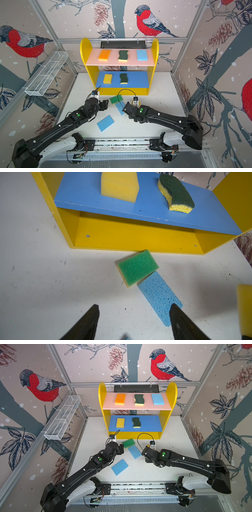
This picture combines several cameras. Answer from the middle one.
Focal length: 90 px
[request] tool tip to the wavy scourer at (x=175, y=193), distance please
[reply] 248 mm
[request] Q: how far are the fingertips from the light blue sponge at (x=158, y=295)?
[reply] 194 mm
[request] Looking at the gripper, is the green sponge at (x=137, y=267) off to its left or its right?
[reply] Right
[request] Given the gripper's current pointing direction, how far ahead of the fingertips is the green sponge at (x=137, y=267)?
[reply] 171 mm
